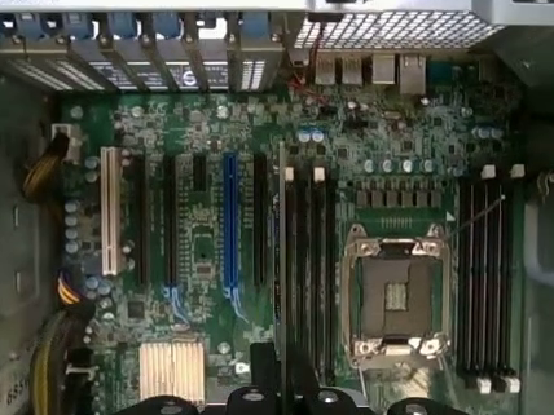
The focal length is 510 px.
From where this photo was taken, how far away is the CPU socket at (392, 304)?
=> 36.2cm
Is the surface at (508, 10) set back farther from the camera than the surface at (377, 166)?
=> No
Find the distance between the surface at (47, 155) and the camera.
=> 27.7cm
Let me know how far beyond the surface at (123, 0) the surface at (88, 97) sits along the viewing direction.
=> 14.6cm
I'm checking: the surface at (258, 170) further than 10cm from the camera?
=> Yes
